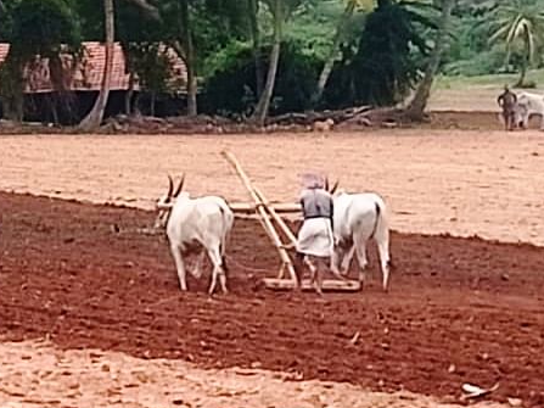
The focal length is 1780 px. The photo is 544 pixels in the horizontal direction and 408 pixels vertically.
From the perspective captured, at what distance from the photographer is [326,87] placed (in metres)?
48.4

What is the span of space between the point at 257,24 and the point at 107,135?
8087 millimetres

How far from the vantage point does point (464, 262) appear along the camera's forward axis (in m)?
16.8

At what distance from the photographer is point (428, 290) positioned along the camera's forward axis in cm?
1475

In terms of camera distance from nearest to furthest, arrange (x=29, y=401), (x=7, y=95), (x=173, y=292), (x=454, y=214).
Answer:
(x=29, y=401) < (x=173, y=292) < (x=454, y=214) < (x=7, y=95)

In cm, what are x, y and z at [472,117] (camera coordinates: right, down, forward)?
(545, -235, 4879)

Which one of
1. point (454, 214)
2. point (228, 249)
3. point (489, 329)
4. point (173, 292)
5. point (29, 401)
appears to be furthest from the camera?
point (454, 214)

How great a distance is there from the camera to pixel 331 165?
96.9 ft

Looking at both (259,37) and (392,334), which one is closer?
(392,334)

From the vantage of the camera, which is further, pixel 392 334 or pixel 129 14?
pixel 129 14

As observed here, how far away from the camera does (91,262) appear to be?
53.4ft

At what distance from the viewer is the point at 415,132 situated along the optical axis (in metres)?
40.6

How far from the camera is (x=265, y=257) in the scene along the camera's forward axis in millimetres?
17184

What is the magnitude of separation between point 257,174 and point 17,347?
1560cm

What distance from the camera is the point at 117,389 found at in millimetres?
10650

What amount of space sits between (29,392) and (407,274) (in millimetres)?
5936

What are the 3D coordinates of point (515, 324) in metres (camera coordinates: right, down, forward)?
(1.67, 0.82, 12.36)

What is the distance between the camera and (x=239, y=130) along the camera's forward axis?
4130 centimetres

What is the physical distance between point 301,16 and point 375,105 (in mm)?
15560

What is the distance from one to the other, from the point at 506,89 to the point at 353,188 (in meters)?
20.0

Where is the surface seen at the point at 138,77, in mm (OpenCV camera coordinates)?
(-3397, -3214, 45122)

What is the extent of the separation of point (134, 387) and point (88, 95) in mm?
36887

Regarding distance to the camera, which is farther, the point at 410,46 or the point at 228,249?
the point at 410,46
